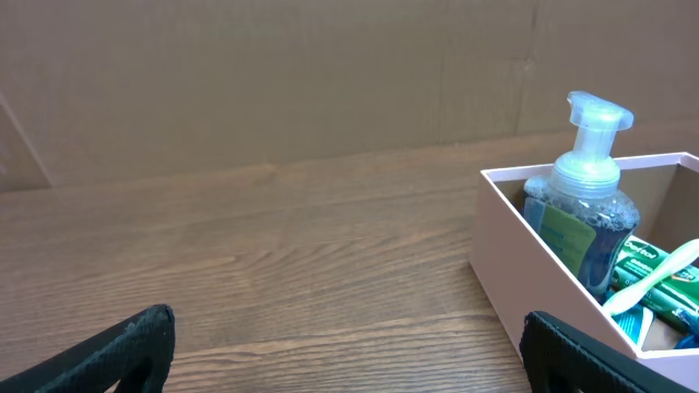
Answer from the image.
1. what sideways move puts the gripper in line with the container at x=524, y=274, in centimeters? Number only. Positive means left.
-11.9
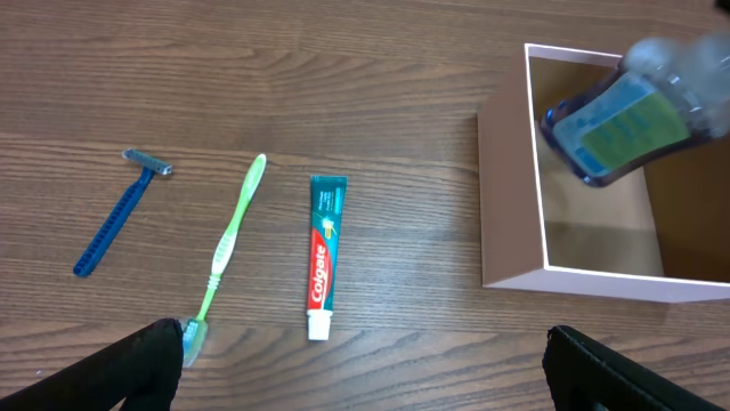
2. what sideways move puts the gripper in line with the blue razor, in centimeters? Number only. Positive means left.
21.3
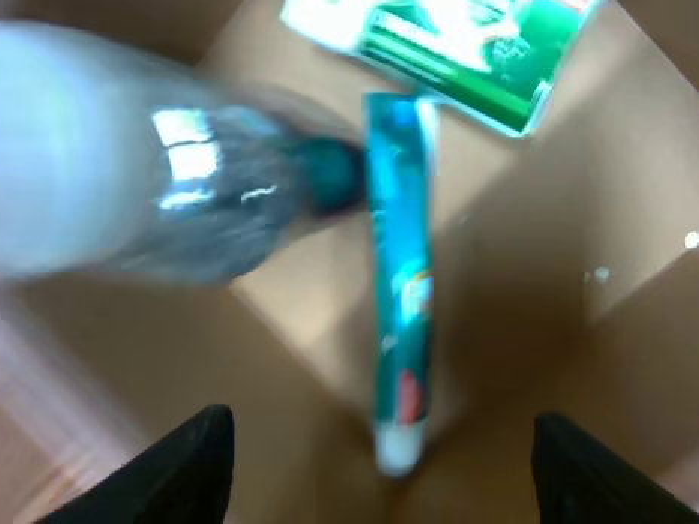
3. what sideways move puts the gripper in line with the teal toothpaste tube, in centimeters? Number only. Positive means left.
-0.6
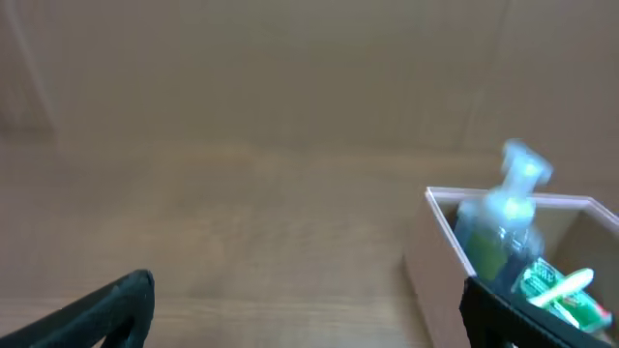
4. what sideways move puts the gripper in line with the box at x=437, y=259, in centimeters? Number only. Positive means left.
-11.9
